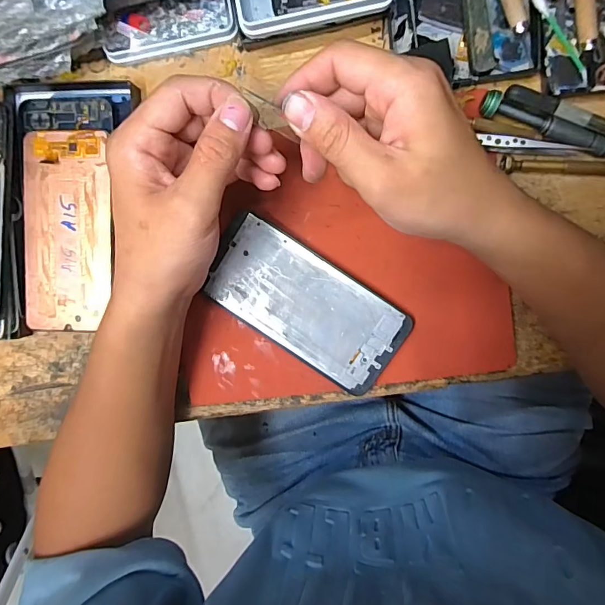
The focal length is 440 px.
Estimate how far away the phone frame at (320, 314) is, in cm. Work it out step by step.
Endpoints: (219, 246), (390, 360)
Physical size ≈ 15.6 cm
Apparent size = sqrt((390 - 219)^2 + (360 - 246)^2) = 206 px
Distance = focal length * physical size / apparent size = 440 * 15.6 / 206 = 33.3 cm
